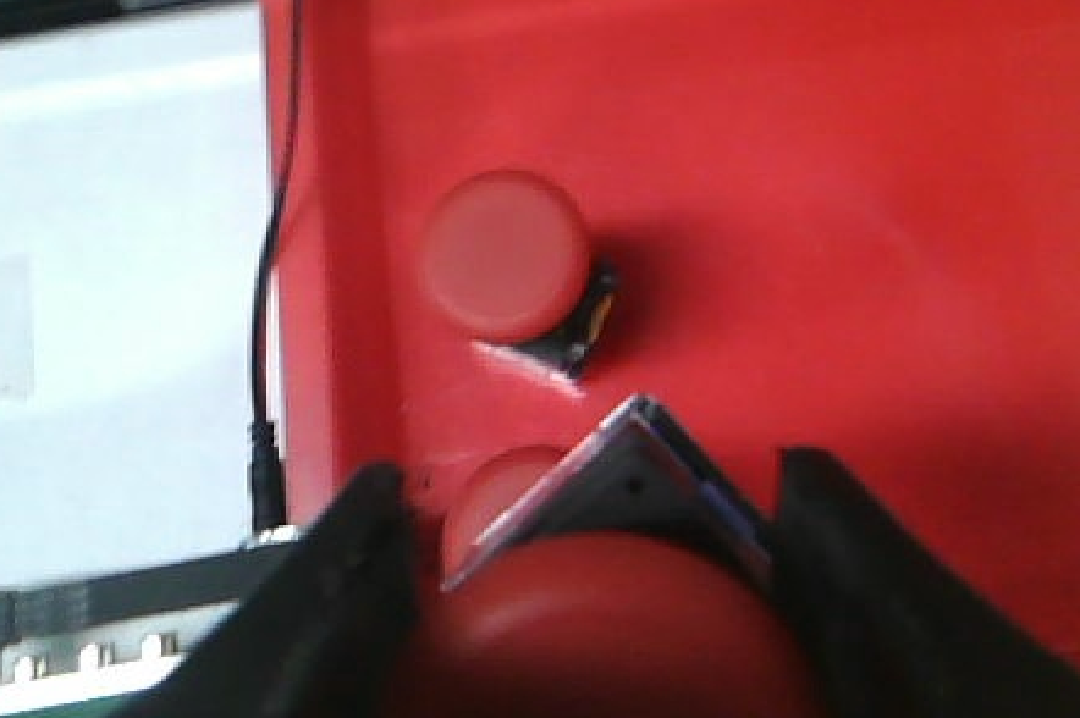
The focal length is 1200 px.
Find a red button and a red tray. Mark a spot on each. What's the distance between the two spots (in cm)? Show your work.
Red button: pixel (507, 250), depth ≈ 26.0 cm
Red tray: pixel (951, 123), depth ≈ 33.9 cm
Difference in the image plane ≈ 12.5 cm
Depth difference = 33.9 - 26.0 = 7.9 cm
Distance = √(difference in the image plane² + depth difference²) = √(12.5² + 7.9²) = 14.8 cm
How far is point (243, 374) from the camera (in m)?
0.34
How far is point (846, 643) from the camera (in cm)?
8.5
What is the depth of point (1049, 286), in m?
0.32
